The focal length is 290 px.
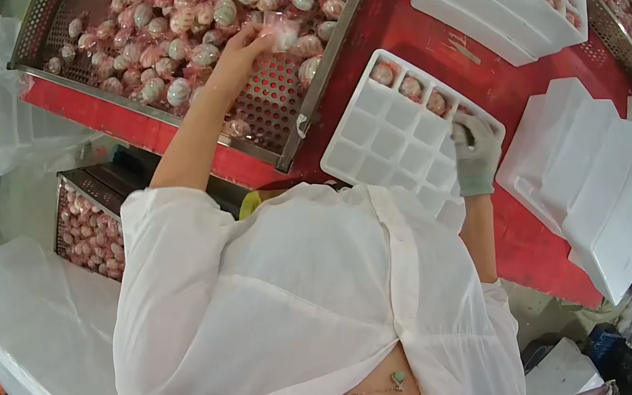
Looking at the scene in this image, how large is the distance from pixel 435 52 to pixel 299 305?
591mm

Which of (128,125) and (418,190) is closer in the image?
(418,190)

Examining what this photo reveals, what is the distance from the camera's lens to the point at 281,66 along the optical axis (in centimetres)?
55.4

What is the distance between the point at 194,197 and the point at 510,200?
2.290ft

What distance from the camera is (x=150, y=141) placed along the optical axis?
1.918 ft

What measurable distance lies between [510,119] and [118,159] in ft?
5.33

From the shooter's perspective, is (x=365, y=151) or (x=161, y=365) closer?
(x=161, y=365)

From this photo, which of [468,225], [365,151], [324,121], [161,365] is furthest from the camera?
[324,121]

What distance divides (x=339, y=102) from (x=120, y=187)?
1000mm

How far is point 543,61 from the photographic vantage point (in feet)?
1.40

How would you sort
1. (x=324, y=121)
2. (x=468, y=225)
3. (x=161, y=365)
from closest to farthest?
(x=161, y=365) → (x=468, y=225) → (x=324, y=121)

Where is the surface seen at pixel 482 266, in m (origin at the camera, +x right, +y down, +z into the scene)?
(0.257, 0.105, 0.375)

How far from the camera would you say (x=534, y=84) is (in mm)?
494

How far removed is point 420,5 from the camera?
487 millimetres

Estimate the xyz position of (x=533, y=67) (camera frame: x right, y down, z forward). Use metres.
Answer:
(0.509, -0.296, 0.464)

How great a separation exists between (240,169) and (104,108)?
433mm

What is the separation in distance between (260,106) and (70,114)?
61.1 centimetres

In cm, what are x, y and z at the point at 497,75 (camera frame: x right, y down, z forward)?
(43.9, -28.8, 53.6)

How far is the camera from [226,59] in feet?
1.16

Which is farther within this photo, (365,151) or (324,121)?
(324,121)

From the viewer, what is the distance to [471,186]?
0.38 m

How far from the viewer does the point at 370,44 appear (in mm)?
533

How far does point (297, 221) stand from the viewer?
25.0 cm
